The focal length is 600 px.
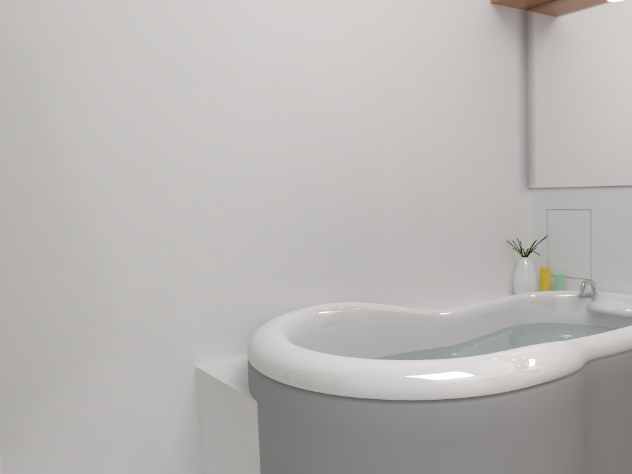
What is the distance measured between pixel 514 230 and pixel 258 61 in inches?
62.6

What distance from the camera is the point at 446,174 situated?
8.92 feet

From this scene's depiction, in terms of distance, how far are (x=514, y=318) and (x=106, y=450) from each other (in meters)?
1.74

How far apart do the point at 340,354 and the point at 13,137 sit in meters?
1.30

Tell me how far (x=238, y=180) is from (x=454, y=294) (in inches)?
47.9

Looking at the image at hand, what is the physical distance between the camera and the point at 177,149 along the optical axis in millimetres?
2013

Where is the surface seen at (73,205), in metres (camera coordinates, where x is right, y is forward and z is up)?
(-0.74, 1.84, 0.09)

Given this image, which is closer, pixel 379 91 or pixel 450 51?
pixel 379 91

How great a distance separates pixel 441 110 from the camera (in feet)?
8.79

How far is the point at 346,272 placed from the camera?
2427 mm

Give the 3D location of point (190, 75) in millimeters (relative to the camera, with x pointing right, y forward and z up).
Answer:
(-423, 2025, 543)

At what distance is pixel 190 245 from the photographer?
2.05 meters

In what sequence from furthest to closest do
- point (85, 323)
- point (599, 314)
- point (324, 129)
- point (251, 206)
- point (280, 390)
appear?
point (599, 314), point (324, 129), point (251, 206), point (85, 323), point (280, 390)

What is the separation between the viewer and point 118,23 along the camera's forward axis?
189 cm

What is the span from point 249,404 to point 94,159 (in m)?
0.89

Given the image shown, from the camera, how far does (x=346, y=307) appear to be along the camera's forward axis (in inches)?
89.1

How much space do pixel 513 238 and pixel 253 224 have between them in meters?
1.47

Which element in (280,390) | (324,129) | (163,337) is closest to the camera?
(280,390)

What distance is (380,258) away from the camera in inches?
99.3

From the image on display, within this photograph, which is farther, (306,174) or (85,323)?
(306,174)

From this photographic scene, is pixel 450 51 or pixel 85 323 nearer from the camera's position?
pixel 85 323

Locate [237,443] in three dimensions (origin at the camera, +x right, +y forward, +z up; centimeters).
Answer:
(-24, 185, -64)

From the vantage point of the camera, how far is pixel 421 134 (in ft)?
8.59
